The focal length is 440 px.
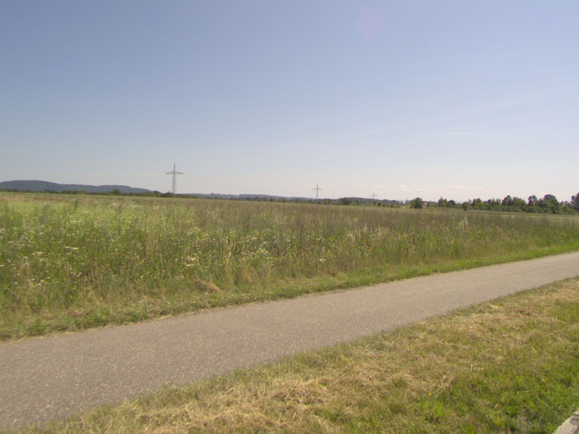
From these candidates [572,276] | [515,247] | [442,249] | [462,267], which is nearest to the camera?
[572,276]

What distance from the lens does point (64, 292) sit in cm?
835

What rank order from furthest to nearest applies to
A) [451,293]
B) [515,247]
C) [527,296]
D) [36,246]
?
1. [515,247]
2. [36,246]
3. [451,293]
4. [527,296]

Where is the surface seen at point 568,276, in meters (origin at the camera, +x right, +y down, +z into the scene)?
(7.73, 1.58, 12.78)

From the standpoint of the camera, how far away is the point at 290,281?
34.1 feet

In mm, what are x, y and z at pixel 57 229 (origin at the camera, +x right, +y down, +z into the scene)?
(-8705, 434, 16143)

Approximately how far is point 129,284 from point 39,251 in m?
4.83

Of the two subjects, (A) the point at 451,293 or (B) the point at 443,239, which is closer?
(A) the point at 451,293

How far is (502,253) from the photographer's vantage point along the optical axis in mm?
19363

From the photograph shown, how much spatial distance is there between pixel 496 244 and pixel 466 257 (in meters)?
5.46

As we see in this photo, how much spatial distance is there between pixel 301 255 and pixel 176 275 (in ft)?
13.4

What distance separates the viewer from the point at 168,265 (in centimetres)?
1055

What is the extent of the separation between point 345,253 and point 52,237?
964 centimetres

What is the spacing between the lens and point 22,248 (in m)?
11.2

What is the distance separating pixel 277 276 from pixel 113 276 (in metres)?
3.71

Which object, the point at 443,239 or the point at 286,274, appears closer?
the point at 286,274

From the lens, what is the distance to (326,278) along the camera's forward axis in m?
11.0

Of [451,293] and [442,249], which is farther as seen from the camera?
[442,249]

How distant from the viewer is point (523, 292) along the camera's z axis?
978cm

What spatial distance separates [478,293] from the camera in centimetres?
1014

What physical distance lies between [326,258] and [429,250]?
4521 mm

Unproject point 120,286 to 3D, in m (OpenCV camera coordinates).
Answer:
(-3.45, 1.36, 8.88)

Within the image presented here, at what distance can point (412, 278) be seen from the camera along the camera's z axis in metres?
12.3
